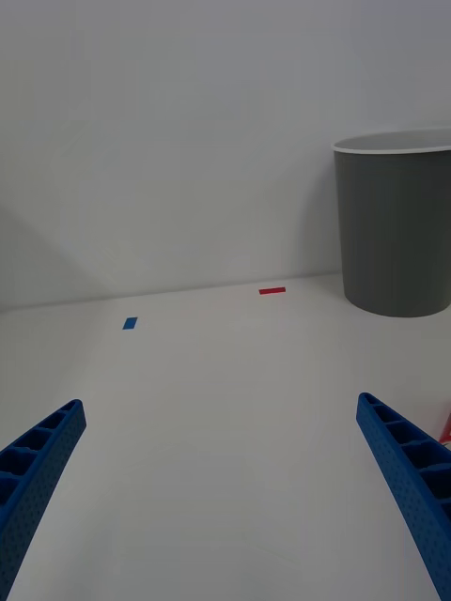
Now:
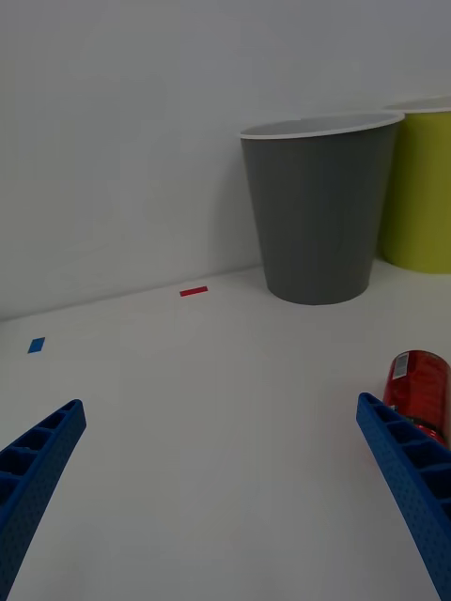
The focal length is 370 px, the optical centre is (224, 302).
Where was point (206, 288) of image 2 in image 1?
[284, 289]
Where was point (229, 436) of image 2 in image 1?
[294, 426]
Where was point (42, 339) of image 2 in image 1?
[135, 318]
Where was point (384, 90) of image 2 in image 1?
out of view
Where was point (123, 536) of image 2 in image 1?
[195, 492]
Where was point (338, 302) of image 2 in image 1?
[416, 317]
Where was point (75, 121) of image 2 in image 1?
[184, 129]
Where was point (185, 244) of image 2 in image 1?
[269, 246]
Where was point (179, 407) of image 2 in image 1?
[251, 393]
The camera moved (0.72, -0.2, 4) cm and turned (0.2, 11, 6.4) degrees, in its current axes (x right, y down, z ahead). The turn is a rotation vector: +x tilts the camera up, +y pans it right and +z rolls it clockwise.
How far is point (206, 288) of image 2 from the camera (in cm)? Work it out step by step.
Match in image 1: (284, 289)
Lens distortion: small
Corrected for the turn = (284, 289) rotated by (-0.2, -11, -6.4) degrees = (211, 288)
Shift in x = 211 − 206 = 5 px, too small to triangulate
Depth by eye ≈ 61.8 cm
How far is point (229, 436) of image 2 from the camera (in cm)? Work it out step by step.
Match in image 1: (294, 426)
Lens distortion: small
Corrected for the turn = (294, 426) rotated by (-0.2, -11, -6.4) degrees = (235, 420)
Shift in y = 420 − 436 = -16 px
Pixels from centre = 420 − 302 = 118 px
Depth = (focal length × move down − pixels from centre × move ahead) / shift = (370 × (-0.2) − 118 × 4) / (-16) = (-74 − 472) / (-16) = -546 / (-16) = 34.1 cm
